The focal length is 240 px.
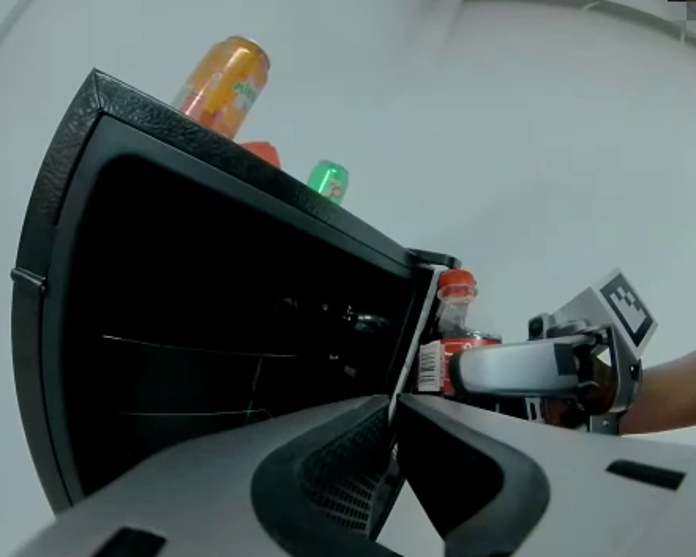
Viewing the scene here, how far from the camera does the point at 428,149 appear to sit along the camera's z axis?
63.3cm

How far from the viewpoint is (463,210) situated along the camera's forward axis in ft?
1.841

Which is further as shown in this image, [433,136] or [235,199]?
[433,136]

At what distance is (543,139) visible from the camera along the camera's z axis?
1.525 ft

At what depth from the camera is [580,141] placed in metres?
0.409

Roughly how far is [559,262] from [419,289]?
1.367 ft

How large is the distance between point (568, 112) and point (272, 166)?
849 millimetres

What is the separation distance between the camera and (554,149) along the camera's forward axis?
44.7 centimetres

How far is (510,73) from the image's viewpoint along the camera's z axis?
0.531 meters

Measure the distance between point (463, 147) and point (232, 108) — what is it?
634mm

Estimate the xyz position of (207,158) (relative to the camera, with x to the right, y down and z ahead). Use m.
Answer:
(-0.088, -0.072, 0.131)

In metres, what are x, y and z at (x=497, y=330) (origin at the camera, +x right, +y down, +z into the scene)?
(0.348, 0.127, 0.483)

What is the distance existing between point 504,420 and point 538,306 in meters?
0.533

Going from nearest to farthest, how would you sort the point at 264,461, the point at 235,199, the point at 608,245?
the point at 264,461 < the point at 235,199 < the point at 608,245

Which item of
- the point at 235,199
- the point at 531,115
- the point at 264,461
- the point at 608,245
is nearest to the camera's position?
the point at 264,461

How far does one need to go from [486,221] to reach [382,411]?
0.583 metres

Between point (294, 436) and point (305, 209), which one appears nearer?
point (294, 436)

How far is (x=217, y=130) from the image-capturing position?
0.178 metres

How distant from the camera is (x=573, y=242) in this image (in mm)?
408

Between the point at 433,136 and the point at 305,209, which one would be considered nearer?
the point at 305,209

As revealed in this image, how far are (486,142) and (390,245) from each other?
57.0 centimetres

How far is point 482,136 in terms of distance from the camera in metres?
0.557

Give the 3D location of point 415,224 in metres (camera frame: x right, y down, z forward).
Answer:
(0.182, -0.148, 0.620)
